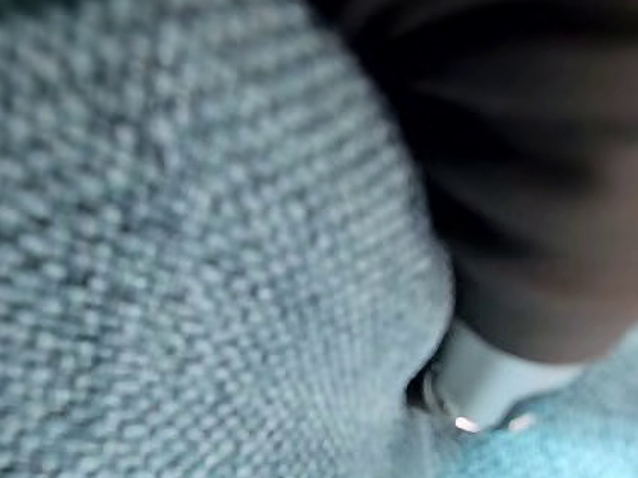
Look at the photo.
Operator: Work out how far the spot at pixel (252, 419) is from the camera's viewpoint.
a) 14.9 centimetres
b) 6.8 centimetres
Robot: b
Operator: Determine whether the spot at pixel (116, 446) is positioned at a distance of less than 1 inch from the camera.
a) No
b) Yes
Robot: a
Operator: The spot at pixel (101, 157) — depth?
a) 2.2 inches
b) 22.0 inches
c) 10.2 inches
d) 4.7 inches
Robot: a
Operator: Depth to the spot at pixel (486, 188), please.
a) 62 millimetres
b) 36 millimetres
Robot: a
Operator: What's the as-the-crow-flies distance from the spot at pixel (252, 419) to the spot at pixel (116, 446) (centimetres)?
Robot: 1.9 centimetres
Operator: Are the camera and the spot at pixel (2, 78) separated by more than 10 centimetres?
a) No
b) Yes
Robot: a
